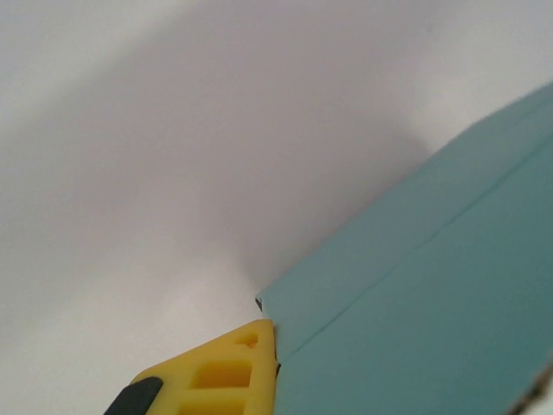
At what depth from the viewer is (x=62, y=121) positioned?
224 mm

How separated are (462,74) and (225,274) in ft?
0.691

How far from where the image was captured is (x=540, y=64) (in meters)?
0.255

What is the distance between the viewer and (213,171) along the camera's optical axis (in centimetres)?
22.7

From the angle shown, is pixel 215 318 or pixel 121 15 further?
pixel 121 15

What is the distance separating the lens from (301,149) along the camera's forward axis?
0.765ft

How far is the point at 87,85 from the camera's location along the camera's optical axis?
0.228 meters

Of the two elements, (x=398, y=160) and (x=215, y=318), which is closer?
(x=215, y=318)

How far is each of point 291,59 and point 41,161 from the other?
17.2 centimetres

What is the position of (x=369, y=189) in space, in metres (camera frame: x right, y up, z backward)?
(0.060, 0.012, -0.233)

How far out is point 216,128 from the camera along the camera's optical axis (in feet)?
0.757

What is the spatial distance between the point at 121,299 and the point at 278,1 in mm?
220

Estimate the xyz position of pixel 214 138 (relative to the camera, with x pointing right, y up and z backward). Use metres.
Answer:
(-0.040, 0.044, -0.230)

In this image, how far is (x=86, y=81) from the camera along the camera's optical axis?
22.8cm

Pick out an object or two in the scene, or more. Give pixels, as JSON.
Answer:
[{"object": "card", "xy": [435, 297]}]

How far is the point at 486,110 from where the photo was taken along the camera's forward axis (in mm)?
247

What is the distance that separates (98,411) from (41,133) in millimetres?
169
